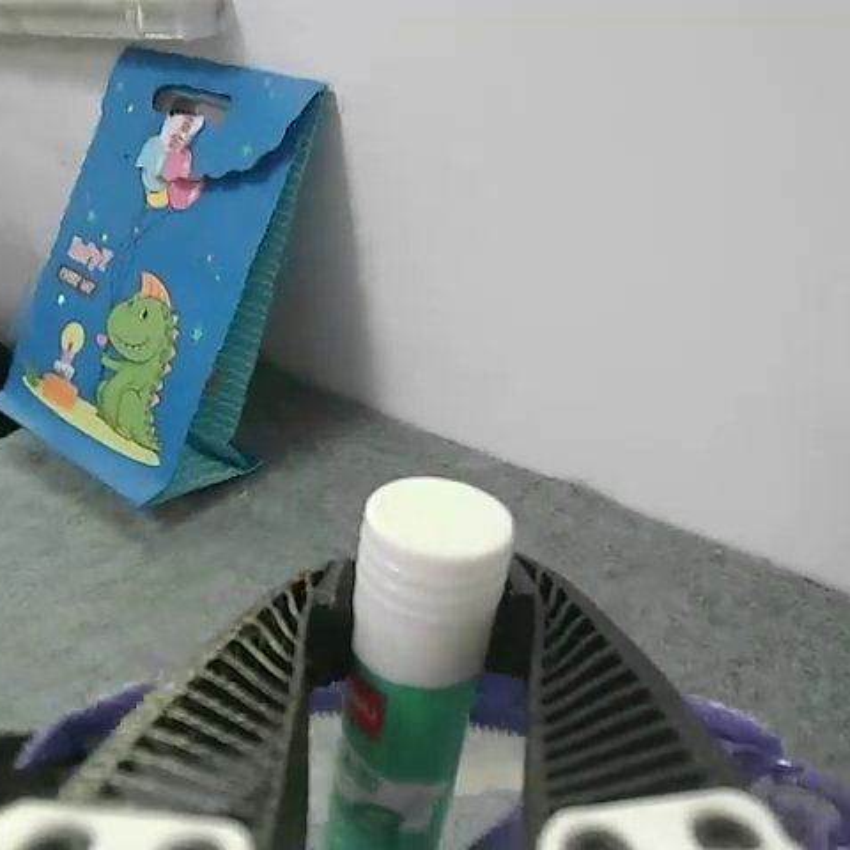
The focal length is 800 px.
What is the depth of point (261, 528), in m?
0.473
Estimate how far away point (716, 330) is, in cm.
38.7
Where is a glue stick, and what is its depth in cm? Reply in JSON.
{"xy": [438, 539], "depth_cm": 11.0}
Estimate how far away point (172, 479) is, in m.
0.467
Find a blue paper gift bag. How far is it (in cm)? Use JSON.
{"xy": [146, 314], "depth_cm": 49.8}
